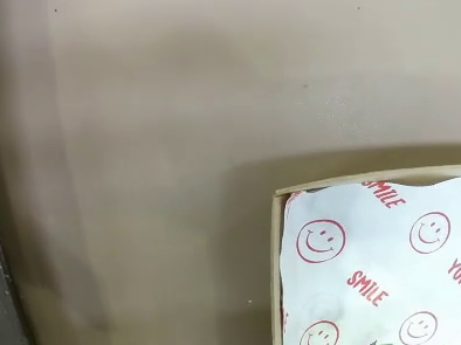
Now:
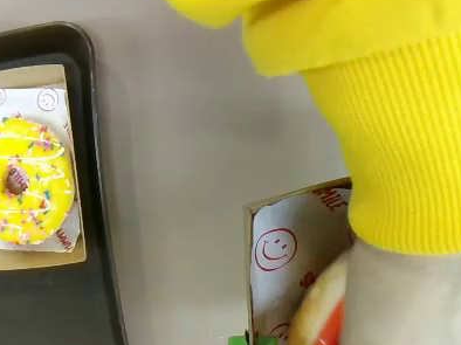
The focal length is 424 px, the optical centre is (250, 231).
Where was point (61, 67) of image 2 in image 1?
out of view
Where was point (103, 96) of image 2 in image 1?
out of view
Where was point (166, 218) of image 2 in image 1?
[112, 14]
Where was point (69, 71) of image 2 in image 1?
out of view
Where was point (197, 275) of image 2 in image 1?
[187, 150]
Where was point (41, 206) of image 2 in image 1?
out of view
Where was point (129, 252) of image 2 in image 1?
[32, 105]
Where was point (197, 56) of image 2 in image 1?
out of view
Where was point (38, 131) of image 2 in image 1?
out of view
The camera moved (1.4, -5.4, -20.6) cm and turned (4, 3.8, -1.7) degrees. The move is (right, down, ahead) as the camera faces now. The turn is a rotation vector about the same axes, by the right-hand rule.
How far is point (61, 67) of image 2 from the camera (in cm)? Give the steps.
Same point in image 1: out of view, so can't triangulate
Depth ≈ 26.4 cm
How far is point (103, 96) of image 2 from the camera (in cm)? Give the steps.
Same point in image 1: out of view, so can't triangulate
Depth ≈ 30.1 cm
